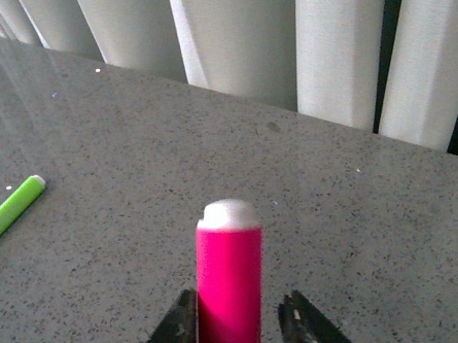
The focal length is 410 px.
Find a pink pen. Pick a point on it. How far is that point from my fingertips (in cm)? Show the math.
Where the fingertips would meet: pixel (230, 302), depth ≈ 10.0 cm
Pink pen: pixel (229, 235), depth ≈ 8.7 cm
Forward = object depth - fingertip depth = 8.7 - 10.0 = -1.3 cm
Right of the fingertips ≈ -0.1 cm
Down from the fingertips ≈ -1.7 cm
Distance = √(forward² + right² + down²) = √((-1.3)² + (-0.1)² + (-1.7)²) = 2.1 cm
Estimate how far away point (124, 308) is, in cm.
25.5
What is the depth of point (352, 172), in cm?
29.1
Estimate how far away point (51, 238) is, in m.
0.310
